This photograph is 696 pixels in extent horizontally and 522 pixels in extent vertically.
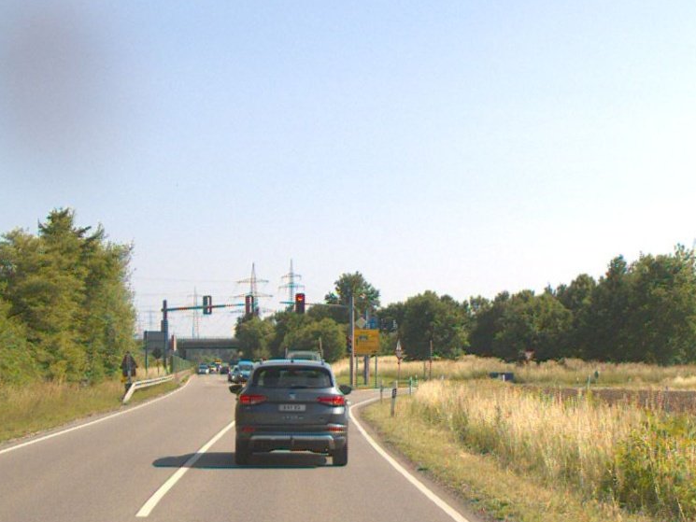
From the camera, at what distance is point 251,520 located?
48.5 feet

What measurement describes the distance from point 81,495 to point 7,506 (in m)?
1.75

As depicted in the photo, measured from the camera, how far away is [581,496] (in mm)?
18728

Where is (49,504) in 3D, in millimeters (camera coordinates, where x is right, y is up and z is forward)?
(-3245, -2525, 16195)

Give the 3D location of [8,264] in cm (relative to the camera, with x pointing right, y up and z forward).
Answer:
(-1346, -15, 5972)

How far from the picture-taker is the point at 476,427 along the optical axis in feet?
107

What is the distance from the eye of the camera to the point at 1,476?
20133 mm

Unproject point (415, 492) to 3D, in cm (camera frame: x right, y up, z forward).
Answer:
(82, -271, 1836)

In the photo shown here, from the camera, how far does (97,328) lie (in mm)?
73422

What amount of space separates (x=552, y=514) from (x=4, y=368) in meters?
30.9

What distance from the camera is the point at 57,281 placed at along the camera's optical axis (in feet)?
198

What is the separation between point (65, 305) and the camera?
6367 centimetres

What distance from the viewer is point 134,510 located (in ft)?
51.5

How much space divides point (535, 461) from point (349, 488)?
6454mm

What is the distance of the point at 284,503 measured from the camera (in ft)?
54.6

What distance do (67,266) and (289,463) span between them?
128 feet

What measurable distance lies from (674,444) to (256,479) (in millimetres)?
5670
